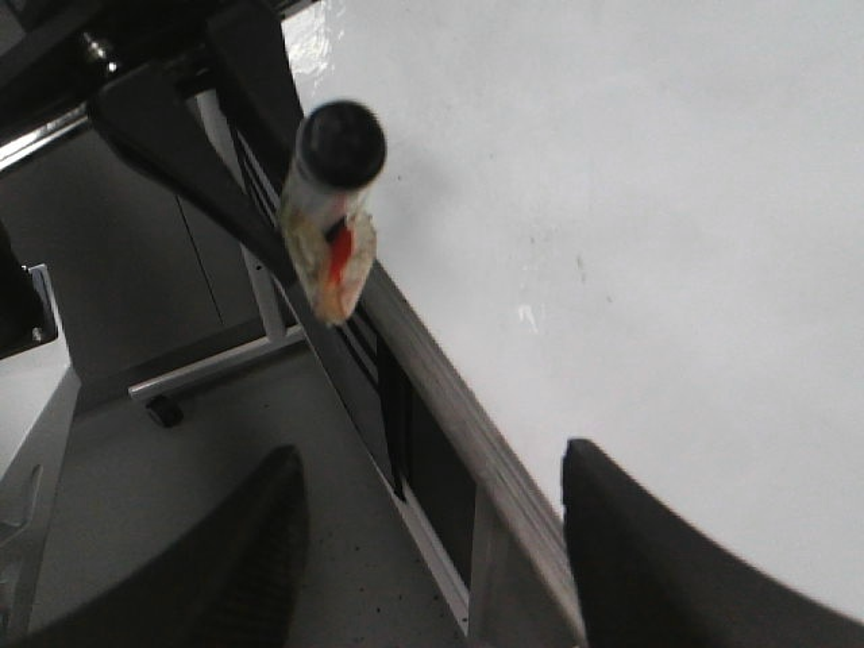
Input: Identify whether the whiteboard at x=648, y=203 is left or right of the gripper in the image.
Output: right
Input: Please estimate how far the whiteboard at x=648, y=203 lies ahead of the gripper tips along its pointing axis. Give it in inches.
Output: 6.1 inches
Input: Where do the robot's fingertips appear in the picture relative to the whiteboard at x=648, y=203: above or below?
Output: below
